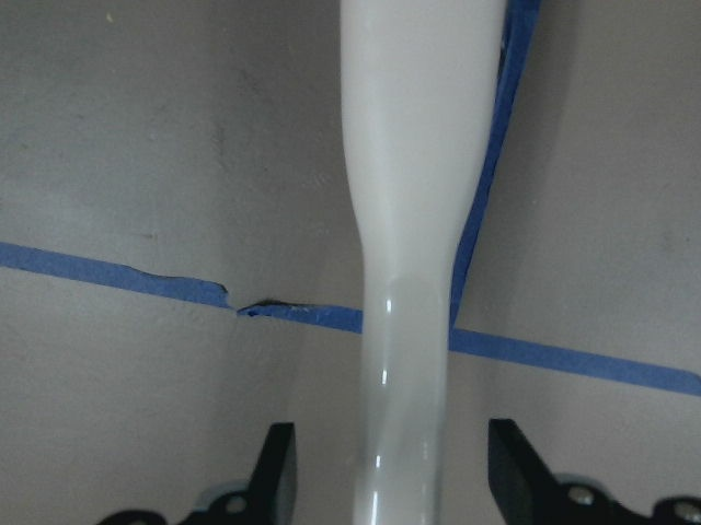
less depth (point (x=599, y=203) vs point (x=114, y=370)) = point (x=599, y=203)
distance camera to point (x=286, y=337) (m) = 0.202
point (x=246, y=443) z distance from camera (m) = 0.219
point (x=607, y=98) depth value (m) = 0.170
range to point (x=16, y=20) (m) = 0.170
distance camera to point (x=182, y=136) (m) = 0.180
